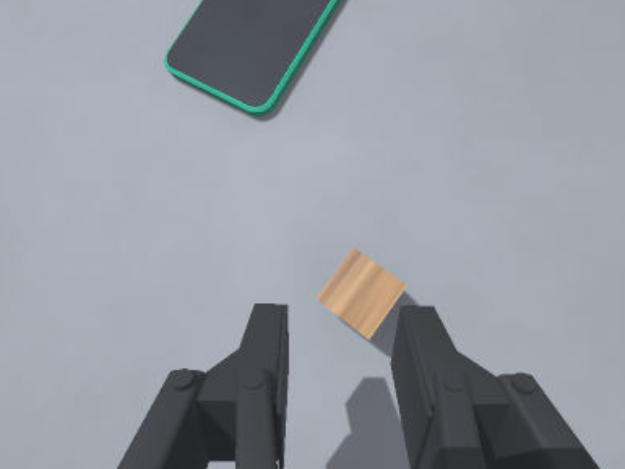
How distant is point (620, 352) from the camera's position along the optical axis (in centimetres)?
17.3

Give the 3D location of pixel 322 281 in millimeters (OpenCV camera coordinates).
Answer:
(4, 21, 194)

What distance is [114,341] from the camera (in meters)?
0.203

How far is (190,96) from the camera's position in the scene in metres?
0.221

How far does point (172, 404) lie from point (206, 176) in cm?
14.2

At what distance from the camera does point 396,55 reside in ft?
0.684

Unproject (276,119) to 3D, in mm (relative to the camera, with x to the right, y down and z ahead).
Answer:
(-18, -59, 212)

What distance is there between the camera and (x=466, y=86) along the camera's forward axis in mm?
201

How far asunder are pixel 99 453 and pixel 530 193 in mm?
225

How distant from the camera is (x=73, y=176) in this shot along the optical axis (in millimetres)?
222

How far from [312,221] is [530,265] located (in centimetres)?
9.7

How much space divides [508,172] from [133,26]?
0.217 m

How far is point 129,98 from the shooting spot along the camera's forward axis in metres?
0.226

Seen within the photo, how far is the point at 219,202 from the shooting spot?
0.208 metres
